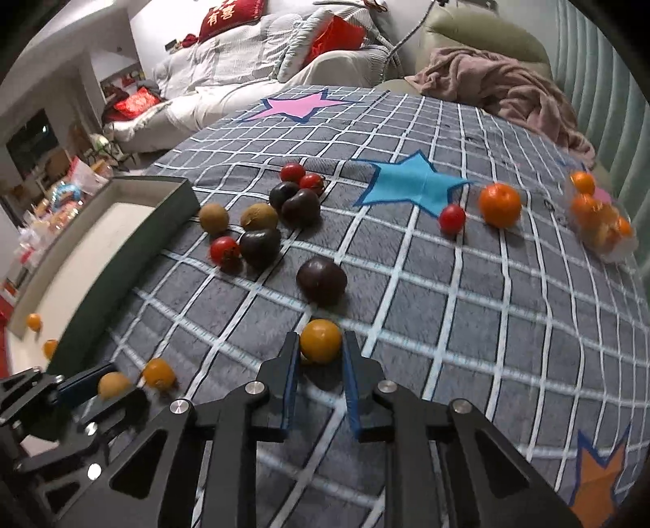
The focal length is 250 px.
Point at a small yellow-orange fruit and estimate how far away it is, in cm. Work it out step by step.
Pixel: (320, 340)
Endpoints: (299, 341), (342, 341)
Size in pixels = 342 - 299 = 43 px
Real size ≈ 2.0 cm
Depth = focal length * real size / size in pixels = 250 * 2.0 / 43 = 11.6 cm
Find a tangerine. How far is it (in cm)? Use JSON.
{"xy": [498, 204], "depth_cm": 15.3}
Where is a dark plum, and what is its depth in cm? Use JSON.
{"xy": [320, 280], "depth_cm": 13.7}
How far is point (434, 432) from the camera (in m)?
0.063
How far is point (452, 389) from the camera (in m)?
0.108
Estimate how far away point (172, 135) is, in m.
1.331
